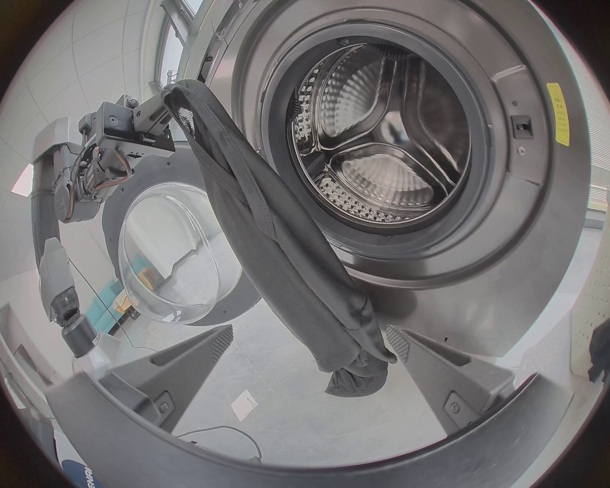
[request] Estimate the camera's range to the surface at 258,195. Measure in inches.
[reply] 4.7 in
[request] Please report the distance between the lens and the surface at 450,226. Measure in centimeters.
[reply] 15.7 cm
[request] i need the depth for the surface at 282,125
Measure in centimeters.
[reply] 25.1 cm
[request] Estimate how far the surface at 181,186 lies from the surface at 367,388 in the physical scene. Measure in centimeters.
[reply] 60.3 cm
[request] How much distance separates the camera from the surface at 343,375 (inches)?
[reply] 13.7 in
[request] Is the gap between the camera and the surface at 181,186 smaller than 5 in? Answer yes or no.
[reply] No
